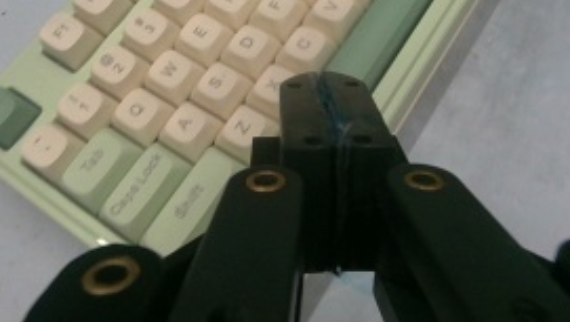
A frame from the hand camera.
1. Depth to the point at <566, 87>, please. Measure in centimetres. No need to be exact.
17 centimetres
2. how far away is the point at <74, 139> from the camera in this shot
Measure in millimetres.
164 millimetres
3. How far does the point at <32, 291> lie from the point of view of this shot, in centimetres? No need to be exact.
18 centimetres
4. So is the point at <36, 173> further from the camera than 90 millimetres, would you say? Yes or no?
yes
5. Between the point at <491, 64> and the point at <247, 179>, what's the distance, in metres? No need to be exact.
0.14 metres
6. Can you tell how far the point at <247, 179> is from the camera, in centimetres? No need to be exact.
8 centimetres
